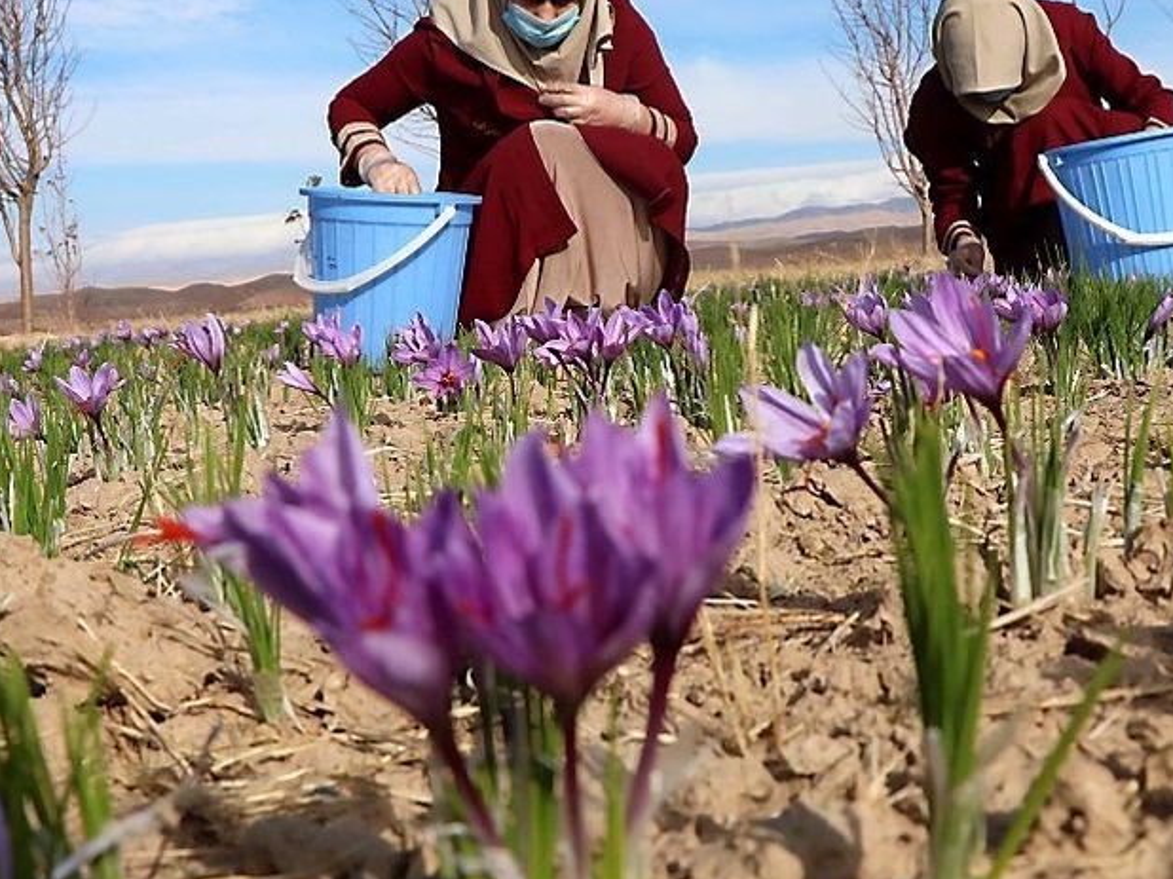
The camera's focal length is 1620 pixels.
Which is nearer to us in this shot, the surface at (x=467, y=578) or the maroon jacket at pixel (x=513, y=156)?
It's the surface at (x=467, y=578).
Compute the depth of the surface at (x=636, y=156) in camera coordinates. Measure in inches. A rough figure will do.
It's about 105 in away.
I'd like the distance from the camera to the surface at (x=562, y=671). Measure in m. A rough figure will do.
It's about 0.84 m away.
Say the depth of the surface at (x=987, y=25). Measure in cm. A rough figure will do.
Depth: 288 cm.
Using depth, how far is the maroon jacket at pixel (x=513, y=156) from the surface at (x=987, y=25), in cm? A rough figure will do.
Around 93 cm.
